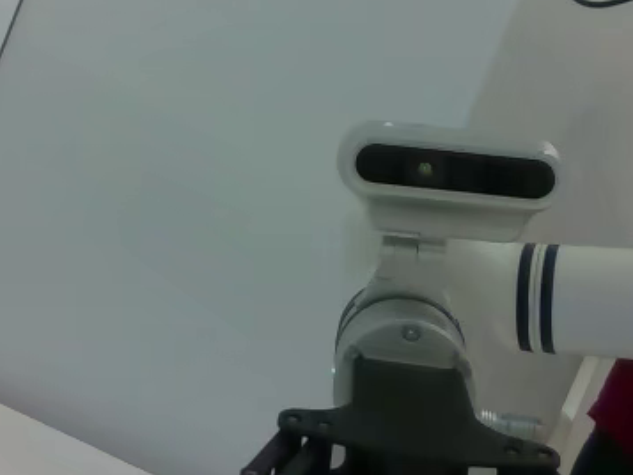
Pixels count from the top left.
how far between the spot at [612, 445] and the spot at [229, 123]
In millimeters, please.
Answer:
Approx. 503 millimeters.
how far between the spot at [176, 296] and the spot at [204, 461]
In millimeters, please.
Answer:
Approx. 138 millimeters.
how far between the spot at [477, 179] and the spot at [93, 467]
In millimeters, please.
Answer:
Approx. 486 millimeters.
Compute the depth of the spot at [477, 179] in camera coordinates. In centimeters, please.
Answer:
Approx. 50.0 centimeters.
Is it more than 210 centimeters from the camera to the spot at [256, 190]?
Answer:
No.
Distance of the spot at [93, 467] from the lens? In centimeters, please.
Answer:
Approx. 86.0 centimeters.
